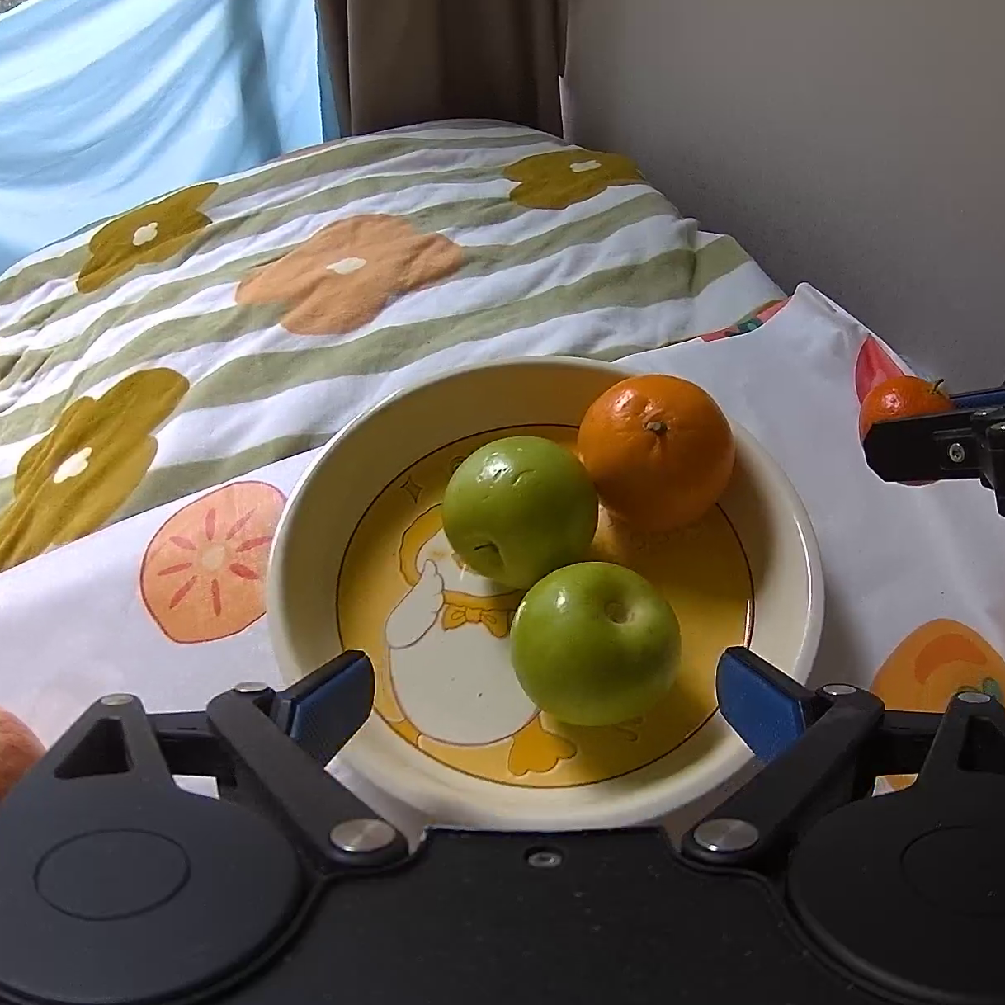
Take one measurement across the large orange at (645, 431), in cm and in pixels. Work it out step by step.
True span ≈ 6.0 cm
Edges: (615, 385), (700, 516)
Span in pixels = √((700 - 615)² + (516 - 385)²) = 156 px
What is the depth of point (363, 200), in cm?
82.0
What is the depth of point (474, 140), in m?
0.975
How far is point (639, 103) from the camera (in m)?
0.970
